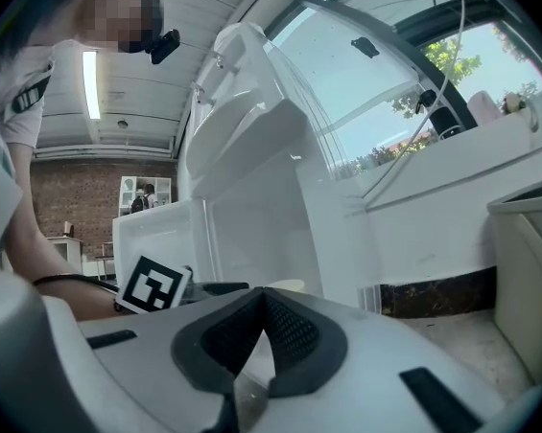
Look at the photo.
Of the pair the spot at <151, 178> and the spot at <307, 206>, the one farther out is the spot at <151, 178>.
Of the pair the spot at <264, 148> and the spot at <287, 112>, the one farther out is the spot at <264, 148>.
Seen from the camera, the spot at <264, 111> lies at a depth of 142 millimeters.
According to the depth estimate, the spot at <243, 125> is 163 millimeters from the camera.
